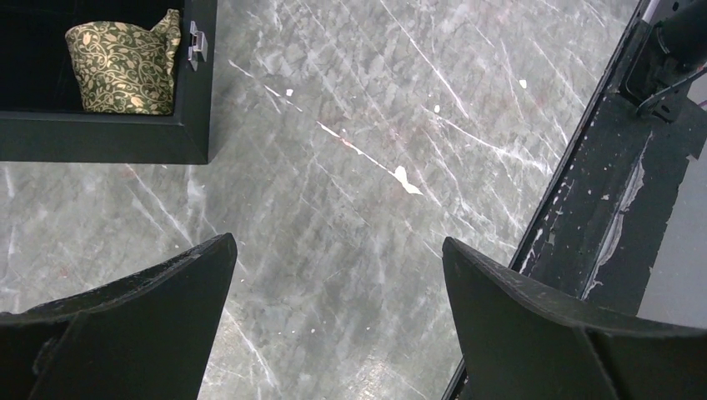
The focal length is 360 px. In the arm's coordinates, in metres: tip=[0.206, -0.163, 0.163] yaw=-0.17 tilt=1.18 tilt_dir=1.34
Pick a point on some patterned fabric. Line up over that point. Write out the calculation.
Patterned fabric: pixel (121, 53)
Spot straight below the gripper: (315, 276)
Error right in the picture ≈ -0.136 m
Error up in the picture ≈ 0.130 m
Picture right, in the arm's axes = (cos(yaw), sin(yaw)) = (cos(-0.17), sin(-0.17)) = (0.986, -0.169)
Picture up, in the arm's axes = (-sin(yaw), cos(yaw)) = (0.169, 0.986)
Move = error right · picture right + error up · picture up = -0.136 · (0.986, -0.169) + 0.130 · (0.169, 0.986) = (-0.112, 0.151) m
Goal = tip + move = (0.206, -0.163) + (-0.112, 0.151) = (0.094, -0.012) m
Length of the move = √((-0.112)² + 0.151²) = 0.188 m
Lined up before moving (within 0.02 m)? 0.188 ≥ 0.02, so no
